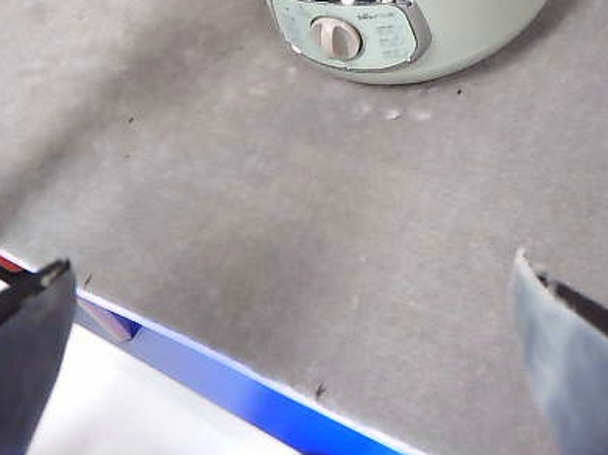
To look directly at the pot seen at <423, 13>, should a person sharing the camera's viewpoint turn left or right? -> right
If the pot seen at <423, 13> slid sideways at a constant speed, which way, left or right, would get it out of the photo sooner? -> right
